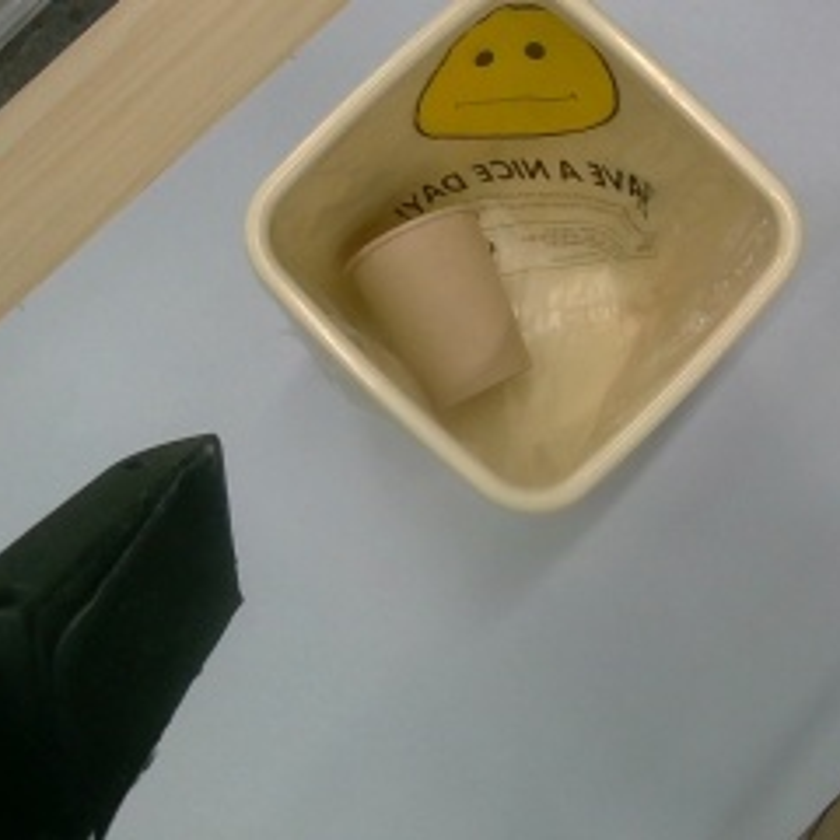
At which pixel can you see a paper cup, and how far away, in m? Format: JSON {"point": [442, 306], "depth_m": 0.344}
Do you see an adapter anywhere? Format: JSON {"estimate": false}
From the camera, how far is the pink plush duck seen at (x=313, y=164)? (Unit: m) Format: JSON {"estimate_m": null}
